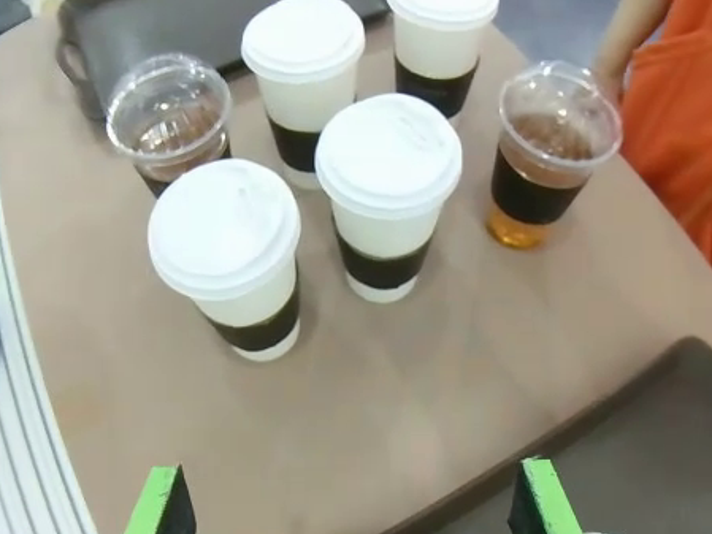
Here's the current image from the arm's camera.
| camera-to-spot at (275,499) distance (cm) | 40.0 |
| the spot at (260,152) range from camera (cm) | 55.0 |
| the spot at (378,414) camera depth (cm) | 43.0 |
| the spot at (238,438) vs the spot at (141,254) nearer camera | spot at (238,438) |
